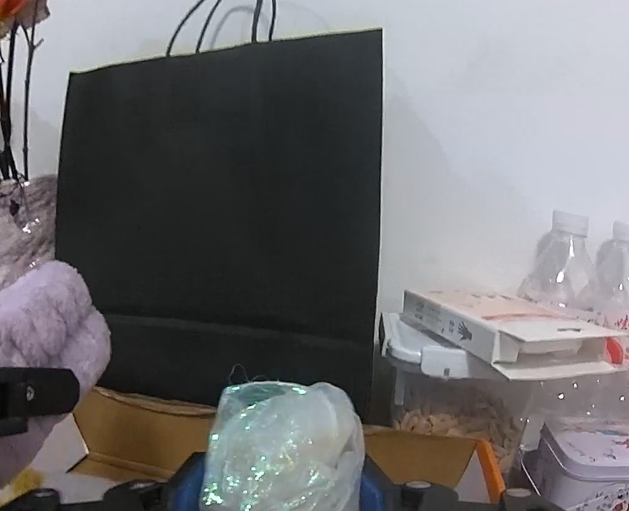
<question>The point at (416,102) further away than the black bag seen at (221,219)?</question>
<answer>yes</answer>
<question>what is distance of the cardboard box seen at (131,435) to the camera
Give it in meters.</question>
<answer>0.319 m</answer>
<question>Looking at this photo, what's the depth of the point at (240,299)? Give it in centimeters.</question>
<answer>30.6 cm</answer>
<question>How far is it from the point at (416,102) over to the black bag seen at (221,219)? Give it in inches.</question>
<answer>8.1 in</answer>
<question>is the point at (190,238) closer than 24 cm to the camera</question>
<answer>no</answer>
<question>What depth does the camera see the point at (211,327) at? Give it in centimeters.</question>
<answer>31.1 cm</answer>
